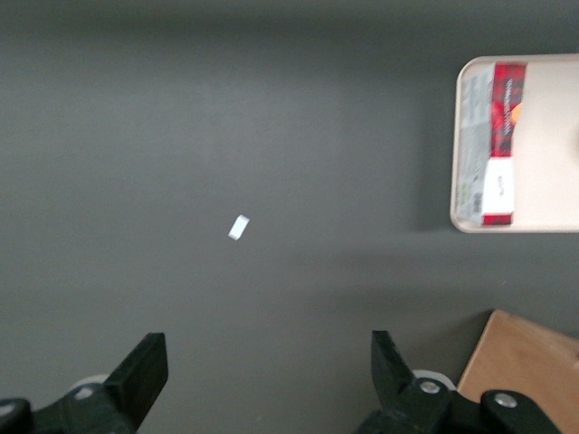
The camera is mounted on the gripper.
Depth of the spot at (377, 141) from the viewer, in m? 0.558 metres
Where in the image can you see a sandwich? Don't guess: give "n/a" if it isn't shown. n/a
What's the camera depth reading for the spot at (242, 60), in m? 0.549 metres
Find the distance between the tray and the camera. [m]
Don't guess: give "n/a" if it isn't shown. 0.544 metres
